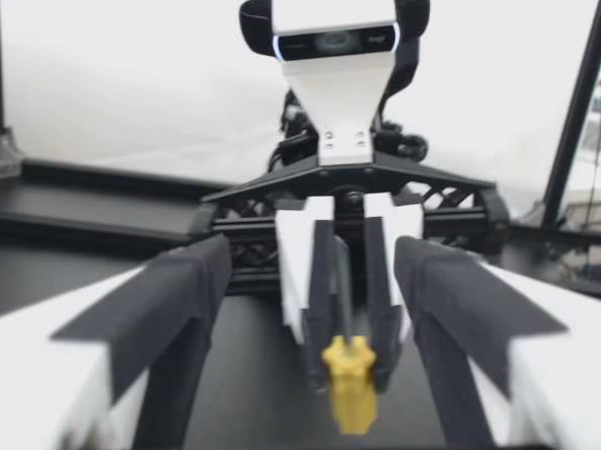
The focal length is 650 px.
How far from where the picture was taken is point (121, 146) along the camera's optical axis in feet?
3.008

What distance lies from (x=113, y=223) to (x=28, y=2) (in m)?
0.309

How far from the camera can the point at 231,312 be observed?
61.0 cm

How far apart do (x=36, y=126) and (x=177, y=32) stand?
0.228m

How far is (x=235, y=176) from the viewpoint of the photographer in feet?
3.185

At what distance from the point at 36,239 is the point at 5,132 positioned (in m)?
0.221

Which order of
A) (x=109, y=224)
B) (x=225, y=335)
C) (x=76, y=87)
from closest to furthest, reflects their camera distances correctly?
(x=225, y=335)
(x=109, y=224)
(x=76, y=87)

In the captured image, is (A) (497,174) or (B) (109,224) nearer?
(B) (109,224)

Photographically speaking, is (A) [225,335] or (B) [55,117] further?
(B) [55,117]

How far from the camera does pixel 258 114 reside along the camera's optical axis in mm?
934

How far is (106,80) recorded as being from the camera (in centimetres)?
87.4

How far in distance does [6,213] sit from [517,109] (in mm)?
630

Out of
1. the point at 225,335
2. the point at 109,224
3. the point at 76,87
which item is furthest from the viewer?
the point at 76,87

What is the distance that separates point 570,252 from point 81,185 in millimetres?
640

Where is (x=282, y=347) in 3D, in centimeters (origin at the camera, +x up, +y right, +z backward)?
(-10.7, -1.6, -56.9)

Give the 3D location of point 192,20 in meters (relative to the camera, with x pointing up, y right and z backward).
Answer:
(0.272, -0.144, -0.860)

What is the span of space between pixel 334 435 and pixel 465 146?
51.6 cm

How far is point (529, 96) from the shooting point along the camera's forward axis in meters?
0.823

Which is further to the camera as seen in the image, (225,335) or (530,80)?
(530,80)

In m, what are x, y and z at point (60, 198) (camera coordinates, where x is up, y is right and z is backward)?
(0.033, -0.295, -0.802)

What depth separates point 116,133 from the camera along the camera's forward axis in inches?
35.71

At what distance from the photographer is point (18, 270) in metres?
0.635

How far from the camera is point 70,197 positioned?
2.653 ft
